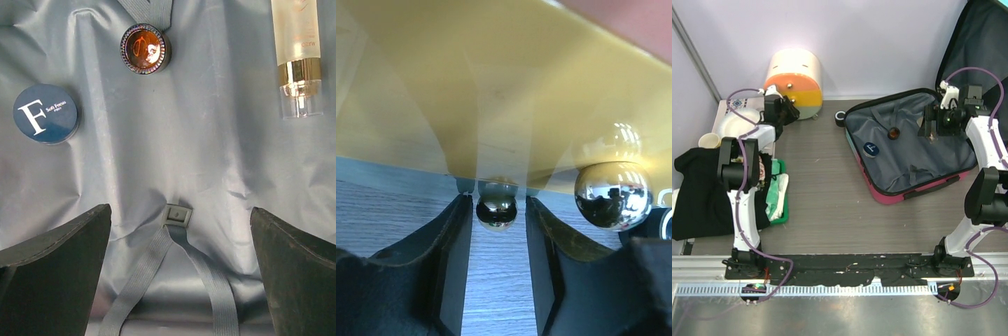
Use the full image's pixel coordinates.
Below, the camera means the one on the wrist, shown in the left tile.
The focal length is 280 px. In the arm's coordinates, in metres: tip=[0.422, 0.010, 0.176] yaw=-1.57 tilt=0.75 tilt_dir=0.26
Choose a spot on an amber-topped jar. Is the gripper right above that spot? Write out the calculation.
Amber-topped jar: pixel (144, 48)
Where the gripper would land: (213, 165)
Offset right in the picture ≈ -0.066 m
Offset up in the picture ≈ 0.114 m
Picture right, in the arm's axes = (cos(yaw), sin(yaw)) = (cos(-1.57), sin(-1.57)) = (0.001, -1.000)
Picture up, in the arm's axes = (-sin(yaw), cos(yaw)) = (1.000, 0.001)
Move = offset right · picture right + offset up · picture up = -0.066 · (0.001, -1.000) + 0.114 · (1.000, 0.001) = (0.114, 0.066) m
New position = tip + move = (0.422, 0.010) + (0.114, 0.066) = (0.536, 0.076) m
Length of the move = √(0.114² + 0.066²) = 0.132 m
Lined up (within 0.02 m)? 0.132 ≥ 0.02, so no
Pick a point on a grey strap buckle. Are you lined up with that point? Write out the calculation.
Grey strap buckle: pixel (180, 214)
Where the gripper would land: (213, 165)
Offset right in the picture ≈ -0.034 m
Offset up in the picture ≈ -0.056 m
Picture right, in the arm's axes = (cos(yaw), sin(yaw)) = (cos(-1.57), sin(-1.57)) = (0.001, -1.000)
Picture up, in the arm's axes = (-sin(yaw), cos(yaw)) = (1.000, 0.001)
Move = offset right · picture right + offset up · picture up = -0.034 · (0.001, -1.000) + (-0.056) · (1.000, 0.001) = (-0.056, 0.034) m
New position = tip + move = (0.422, 0.010) + (-0.056, 0.034) = (0.366, 0.044) m
Length of the move = √((-0.056)² + 0.034²) = 0.066 m
Lined up (within 0.02 m)? 0.066 ≥ 0.02, so no
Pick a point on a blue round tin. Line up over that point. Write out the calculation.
Blue round tin: pixel (45, 113)
Where the gripper would land: (213, 165)
Offset right in the picture ≈ -0.175 m
Offset up in the picture ≈ 0.052 m
Picture right, in the arm's axes = (cos(yaw), sin(yaw)) = (cos(-1.57), sin(-1.57)) = (0.001, -1.000)
Picture up, in the arm's axes = (-sin(yaw), cos(yaw)) = (1.000, 0.001)
Move = offset right · picture right + offset up · picture up = -0.175 · (0.001, -1.000) + 0.052 · (1.000, 0.001) = (0.052, 0.175) m
New position = tip + move = (0.422, 0.010) + (0.052, 0.175) = (0.474, 0.185) m
Length of the move = √(0.052² + 0.175²) = 0.183 m
Lined up already (within 0.02 m)? 0.183 ≥ 0.02, so no
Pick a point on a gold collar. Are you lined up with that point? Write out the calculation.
Gold collar: pixel (300, 70)
Where the gripper would land: (213, 165)
Offset right in the picture ≈ 0.077 m
Offset up in the picture ≈ 0.088 m
Picture right, in the arm's axes = (cos(yaw), sin(yaw)) = (cos(-1.57), sin(-1.57)) = (0.001, -1.000)
Picture up, in the arm's axes = (-sin(yaw), cos(yaw)) = (1.000, 0.001)
Move = offset right · picture right + offset up · picture up = 0.077 · (0.001, -1.000) + 0.088 · (1.000, 0.001) = (0.088, -0.077) m
New position = tip + move = (0.422, 0.010) + (0.088, -0.077) = (0.510, -0.067) m
Length of the move = √(0.088² + (-0.077)²) = 0.117 m
Lined up (within 0.02 m)? 0.117 ≥ 0.02, so no
